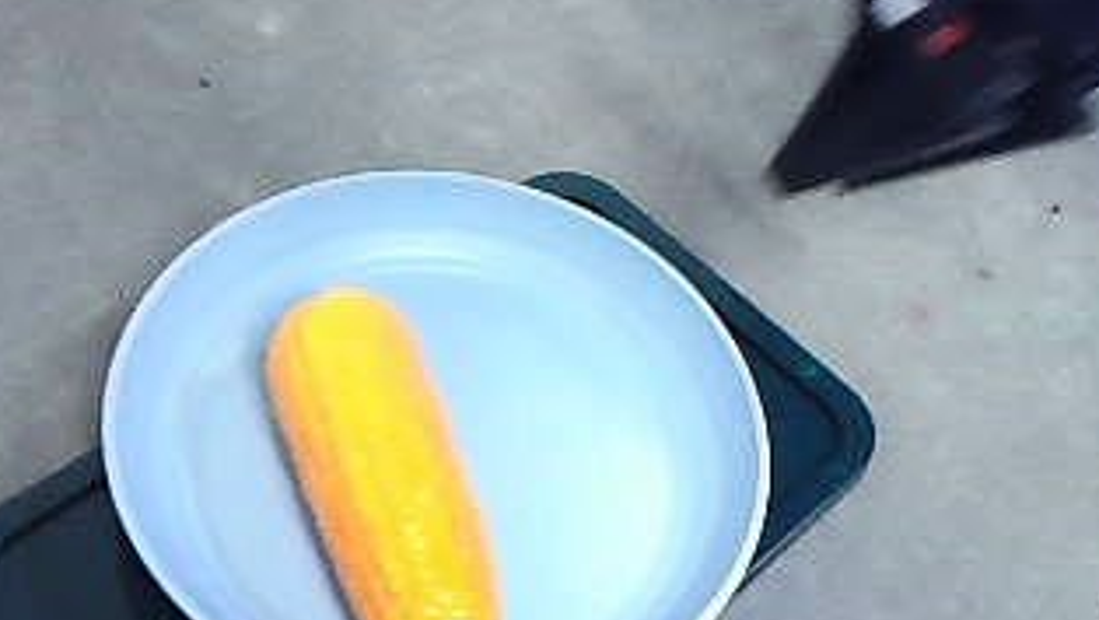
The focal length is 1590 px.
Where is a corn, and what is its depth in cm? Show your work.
Pixel: (362, 425)
Edges: (315, 526), (463, 473)
Size in the image = sqrt((463 - 315)^2 + (526 - 473)^2) = 157 px
Actual size: about 4.6 cm
Distance from the camera = focal length * actual size / size in the image = 1590 * 4.6 / 157 = 46.6 cm
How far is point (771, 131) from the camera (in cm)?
64.6
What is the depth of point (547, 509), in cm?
51.1
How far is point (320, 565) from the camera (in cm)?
48.1
